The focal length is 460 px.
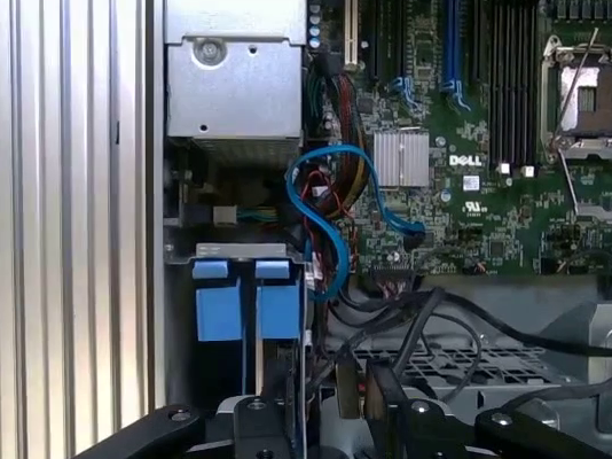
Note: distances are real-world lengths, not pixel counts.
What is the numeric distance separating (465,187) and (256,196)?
169mm

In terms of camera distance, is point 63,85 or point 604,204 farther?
point 604,204

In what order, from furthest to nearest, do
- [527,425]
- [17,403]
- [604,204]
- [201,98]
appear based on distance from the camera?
[604,204]
[17,403]
[201,98]
[527,425]

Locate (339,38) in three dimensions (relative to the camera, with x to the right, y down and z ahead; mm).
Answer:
(26, -150, 358)

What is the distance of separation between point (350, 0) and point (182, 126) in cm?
21.3

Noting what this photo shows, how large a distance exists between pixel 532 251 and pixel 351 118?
0.668 ft

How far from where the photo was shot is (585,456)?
0.10 metres

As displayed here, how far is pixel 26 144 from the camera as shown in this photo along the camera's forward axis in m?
0.36

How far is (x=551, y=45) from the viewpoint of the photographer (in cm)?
37.4

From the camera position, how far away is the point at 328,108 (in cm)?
35.6

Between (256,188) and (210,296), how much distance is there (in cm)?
14.6

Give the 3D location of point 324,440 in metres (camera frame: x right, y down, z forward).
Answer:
(0.012, 0.135, 0.288)

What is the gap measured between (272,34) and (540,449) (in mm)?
191

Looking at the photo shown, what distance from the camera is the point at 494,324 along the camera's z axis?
0.38m

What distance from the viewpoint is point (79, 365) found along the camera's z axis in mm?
363

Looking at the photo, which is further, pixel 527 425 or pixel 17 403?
pixel 17 403

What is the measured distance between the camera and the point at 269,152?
0.26 metres

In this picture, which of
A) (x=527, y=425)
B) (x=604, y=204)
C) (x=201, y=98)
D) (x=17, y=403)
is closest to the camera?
(x=527, y=425)

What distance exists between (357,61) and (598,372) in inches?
10.87

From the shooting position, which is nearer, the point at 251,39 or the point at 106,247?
the point at 251,39

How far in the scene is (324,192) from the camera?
1.030ft

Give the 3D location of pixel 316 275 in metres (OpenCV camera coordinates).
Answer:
(0.007, 0.031, 0.302)

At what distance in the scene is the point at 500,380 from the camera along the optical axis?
1.001ft
